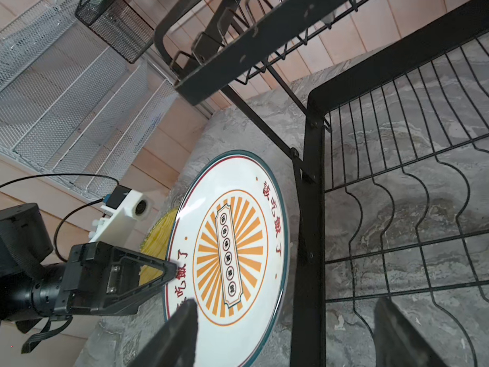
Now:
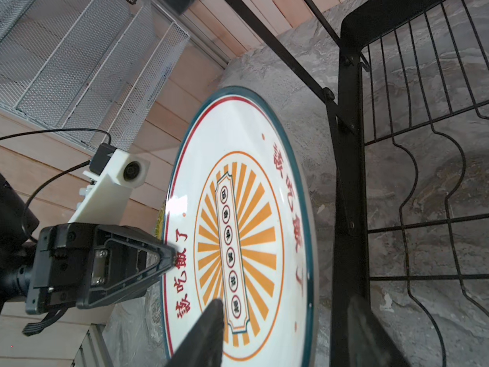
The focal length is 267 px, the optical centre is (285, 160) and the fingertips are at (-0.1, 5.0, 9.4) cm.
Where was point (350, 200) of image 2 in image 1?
[310, 235]
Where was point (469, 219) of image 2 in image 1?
[397, 250]
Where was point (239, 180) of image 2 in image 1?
[236, 208]
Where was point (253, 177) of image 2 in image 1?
[247, 205]
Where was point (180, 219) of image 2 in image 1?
[182, 242]
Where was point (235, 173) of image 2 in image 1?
[233, 203]
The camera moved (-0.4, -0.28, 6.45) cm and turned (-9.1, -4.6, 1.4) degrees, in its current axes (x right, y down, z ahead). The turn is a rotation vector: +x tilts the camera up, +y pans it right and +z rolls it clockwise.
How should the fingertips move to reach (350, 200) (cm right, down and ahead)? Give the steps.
Same point in image 1: (310, 235)
Lens distortion: small
Without the rotation = (310, 235) rotated by (9.1, 4.6, -1.4) degrees = (332, 191)
Shift in x = 332 - 350 = -18 px
Pixels from centre = 332 - 285 = 47 px
Depth = (focal length × move right - pixels from centre × move ahead) / shift = (267 × (-0.4) - 47 × 6.45) / (-18) = (-106.8 - 303.15) / (-18) = -409.95 / (-18) = 22.8 cm
Right of the camera ≈ 5.6 cm
Down from the camera ≈ 3.2 cm
From the fingertips = (right, down, depth) - fingertips = (5.6, 3.2, 22.8) - (-0.1, 5.0, 9.4) = (5.7, -1.8, 13.4) cm
Is that point where the fingertips would close? no
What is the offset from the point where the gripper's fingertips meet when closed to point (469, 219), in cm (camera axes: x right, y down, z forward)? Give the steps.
Same point in image 1: (397, 250)
Lens distortion: small
Without the rotation = (397, 250) rotated by (9.1, 4.6, -1.4) degrees = (420, 204)
Shift in x = 420 - 469 = -49 px
Pixels from centre = 420 - 285 = 135 px
Depth = (focal length × move right - pixels from centre × move ahead) / shift = (267 × (-0.4) - 135 × 6.45) / (-49) = (-106.8 - 870.75) / (-49) = -977.55 / (-49) = 19.9 cm
Right of the camera ≈ 13.8 cm
Down from the camera ≈ 4.1 cm
From the fingertips = (right, down, depth) - fingertips = (13.8, 4.1, 19.9) - (-0.1, 5.0, 9.4) = (13.9, -0.9, 10.5) cm
Is that point where the fingertips would close? no
